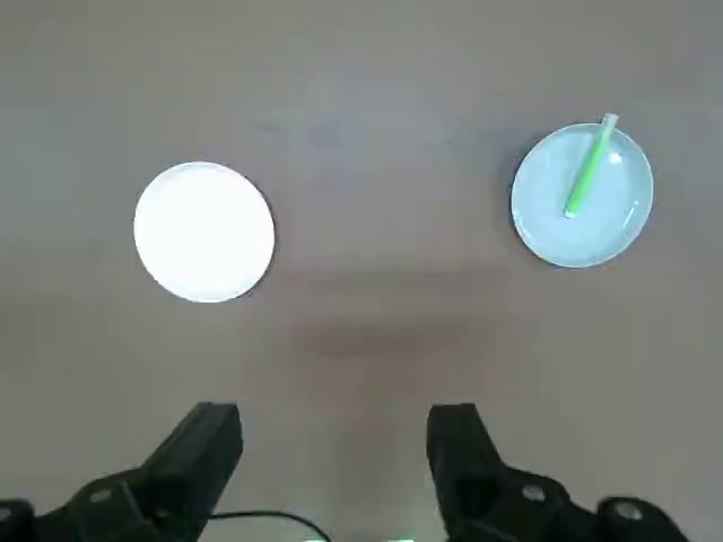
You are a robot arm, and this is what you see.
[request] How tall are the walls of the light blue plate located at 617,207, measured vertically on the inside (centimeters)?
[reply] 1
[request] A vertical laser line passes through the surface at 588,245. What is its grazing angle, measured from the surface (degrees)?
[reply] 82
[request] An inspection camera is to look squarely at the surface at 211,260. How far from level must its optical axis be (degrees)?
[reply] 89
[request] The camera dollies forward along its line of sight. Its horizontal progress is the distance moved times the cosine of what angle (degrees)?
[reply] 81
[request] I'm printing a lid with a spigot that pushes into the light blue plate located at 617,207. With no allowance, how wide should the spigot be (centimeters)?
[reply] 17
